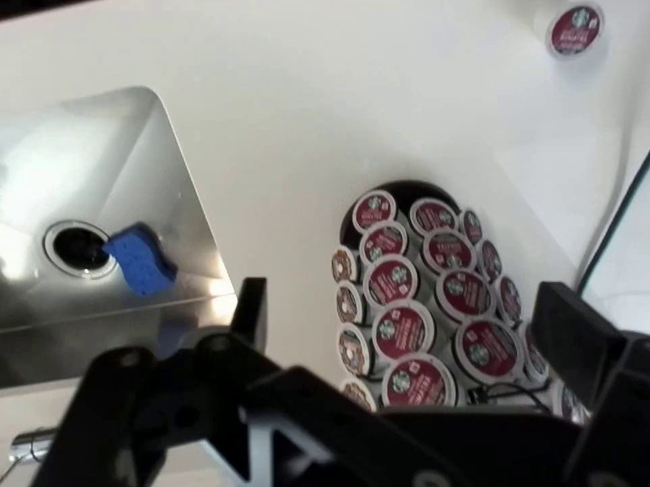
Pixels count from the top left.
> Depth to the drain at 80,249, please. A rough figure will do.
Approx. 81 centimetres.
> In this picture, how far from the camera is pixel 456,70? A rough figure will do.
Approx. 50 centimetres.
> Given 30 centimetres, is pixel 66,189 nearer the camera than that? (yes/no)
No.
